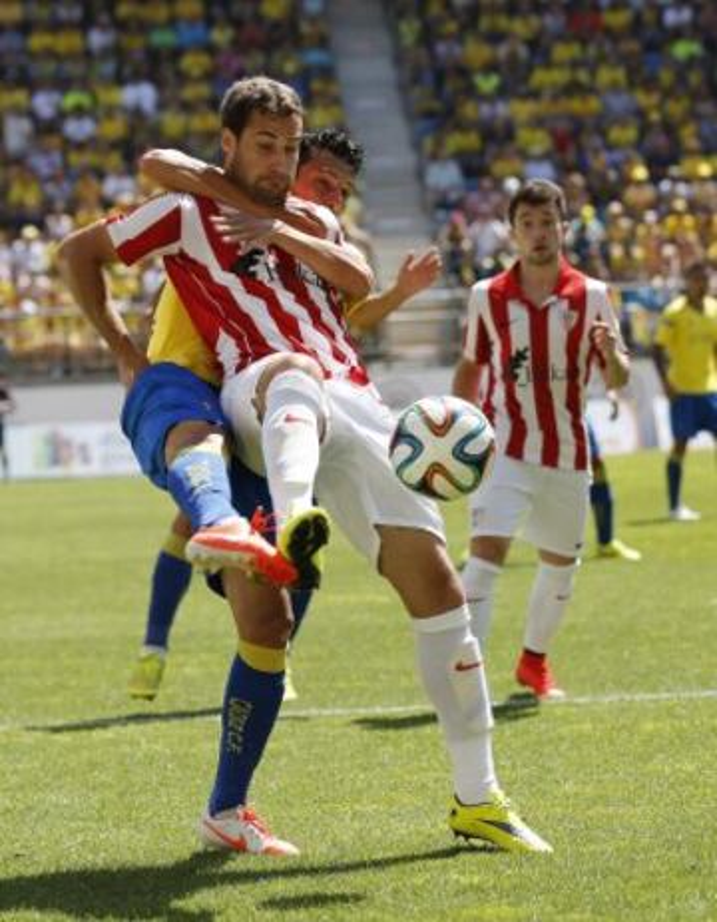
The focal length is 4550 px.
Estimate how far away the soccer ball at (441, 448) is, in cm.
1224.2
